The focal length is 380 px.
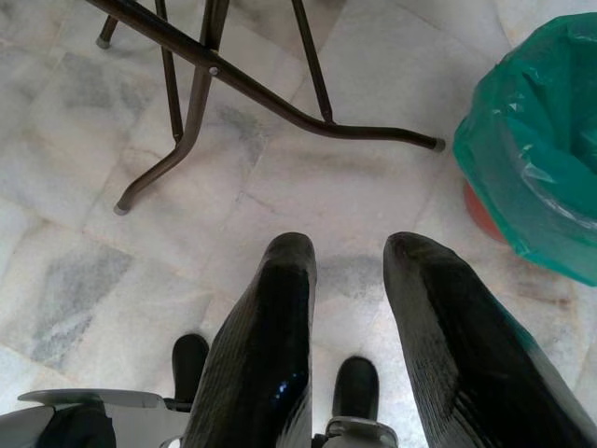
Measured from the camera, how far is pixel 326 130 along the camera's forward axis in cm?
59.4

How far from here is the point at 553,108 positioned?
1.522ft

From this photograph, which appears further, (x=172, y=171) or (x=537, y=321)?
(x=172, y=171)

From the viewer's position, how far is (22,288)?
0.76 m

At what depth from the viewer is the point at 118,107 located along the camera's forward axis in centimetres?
82.4

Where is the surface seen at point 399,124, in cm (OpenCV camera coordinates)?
(19.7, -19.1, 74.5)

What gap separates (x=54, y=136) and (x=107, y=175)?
174 millimetres

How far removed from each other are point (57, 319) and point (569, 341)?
0.93 m

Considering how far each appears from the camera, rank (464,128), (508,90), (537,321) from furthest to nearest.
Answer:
(537,321) → (464,128) → (508,90)

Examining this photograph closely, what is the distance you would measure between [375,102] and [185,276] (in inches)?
19.99

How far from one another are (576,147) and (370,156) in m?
0.32

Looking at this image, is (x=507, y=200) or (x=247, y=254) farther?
(x=247, y=254)

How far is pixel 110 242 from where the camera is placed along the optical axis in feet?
2.47

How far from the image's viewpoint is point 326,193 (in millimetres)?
725

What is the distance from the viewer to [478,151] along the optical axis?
0.47 m

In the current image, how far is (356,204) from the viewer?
0.71 metres

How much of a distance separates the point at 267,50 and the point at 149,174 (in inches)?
14.71

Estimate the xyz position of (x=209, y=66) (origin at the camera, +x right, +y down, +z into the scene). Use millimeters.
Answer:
(-101, -173, 421)

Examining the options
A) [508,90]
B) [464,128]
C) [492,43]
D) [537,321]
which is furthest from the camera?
[492,43]

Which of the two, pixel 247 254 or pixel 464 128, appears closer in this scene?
pixel 464 128

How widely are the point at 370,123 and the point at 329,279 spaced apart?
318 millimetres

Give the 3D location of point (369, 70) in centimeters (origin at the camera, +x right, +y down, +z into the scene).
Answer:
(14.4, -31.0, 77.5)

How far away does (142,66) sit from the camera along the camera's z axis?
83.9cm
